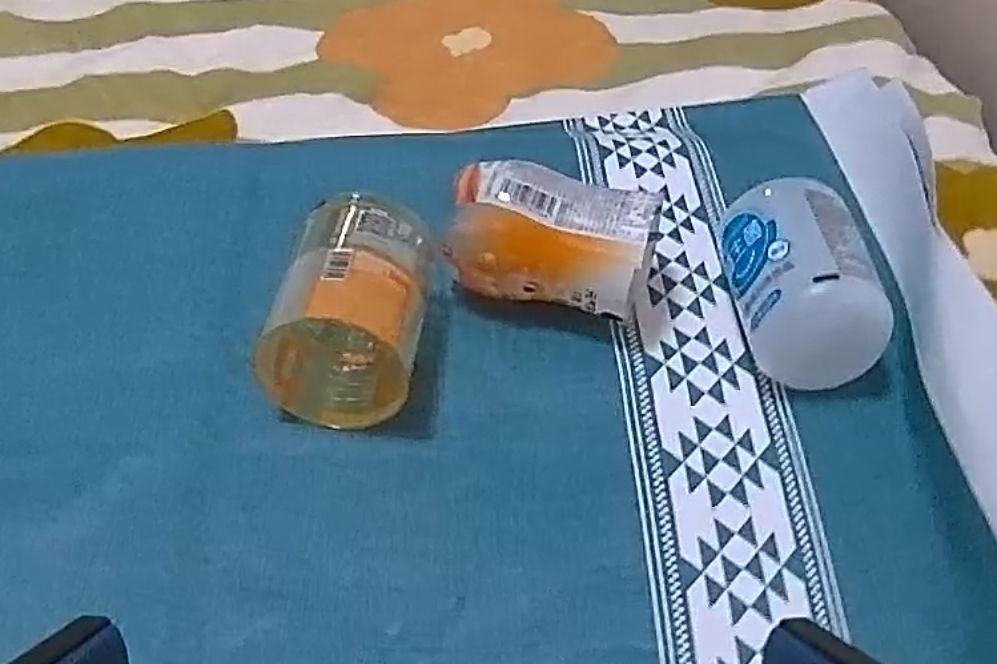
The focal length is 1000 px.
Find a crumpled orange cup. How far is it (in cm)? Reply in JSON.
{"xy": [551, 237], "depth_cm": 39.6}
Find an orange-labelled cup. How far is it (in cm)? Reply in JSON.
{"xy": [348, 328], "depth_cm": 35.7}
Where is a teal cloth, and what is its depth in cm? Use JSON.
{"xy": [185, 534], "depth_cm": 36.8}
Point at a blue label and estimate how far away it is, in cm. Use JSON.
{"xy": [750, 252], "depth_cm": 39.6}
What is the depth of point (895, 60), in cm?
82.0
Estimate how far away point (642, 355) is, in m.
0.42
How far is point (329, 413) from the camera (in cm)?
39.1
